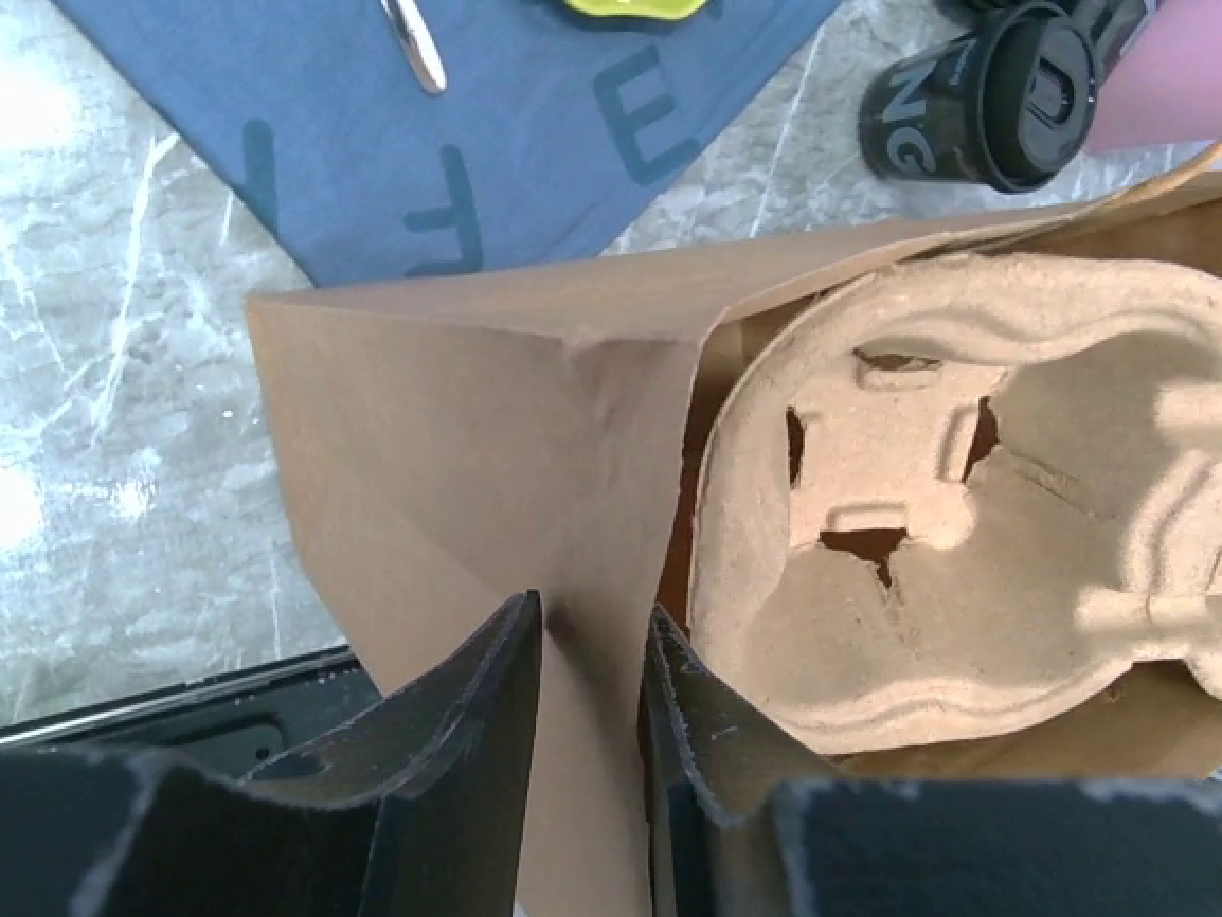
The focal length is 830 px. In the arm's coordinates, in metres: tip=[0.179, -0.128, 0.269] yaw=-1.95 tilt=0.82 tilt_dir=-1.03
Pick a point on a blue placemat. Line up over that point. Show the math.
Blue placemat: pixel (566, 117)
Going straight down, the gripper lands at: (283, 423)
Error right in the image ≈ 0.138 m
Error up in the image ≈ 0.136 m
Image right, in the arm's axes = (cos(yaw), sin(yaw)) = (cos(-1.95), sin(-1.95)) = (-0.370, -0.929)
Image up, in the arm's axes = (-sin(yaw), cos(yaw)) = (0.929, -0.370)
Move = error right × image right + error up × image up = 0.138 × (-0.370, -0.929) + 0.136 × (0.929, -0.370) = (0.075, -0.179) m
Goal = tip + move = (0.179, -0.128) + (0.075, -0.179) = (0.254, -0.307) m
Length of the move = √(0.075² + (-0.179)²) = 0.194 m
Already lined up (within 0.02 m)? 0.194 ≥ 0.02, so no
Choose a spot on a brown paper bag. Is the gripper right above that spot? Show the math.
Brown paper bag: pixel (481, 428)
Going straight down, the gripper lands at: (283, 423)
Error right in the image ≈ -0.008 m, ignoring height (the point only appears right of the landing spot because of the viewpoint)
Error up in the image ≈ 0.031 m
Image right, in the arm's axes = (cos(yaw), sin(yaw)) = (cos(-1.95), sin(-1.95)) = (-0.370, -0.929)
Image up, in the arm's axes = (-sin(yaw), cos(yaw)) = (0.929, -0.370)
Move = error right × image right + error up × image up = -0.008 × (-0.370, -0.929) + 0.031 × (0.929, -0.370) = (0.032, -0.004) m
Goal = tip + move = (0.179, -0.128) + (0.032, -0.004) = (0.211, -0.132) m
Length of the move = √(0.032² + (-0.004)²) = 0.032 m
Lined up (within 0.02 m)? 0.032 ≥ 0.02, so no
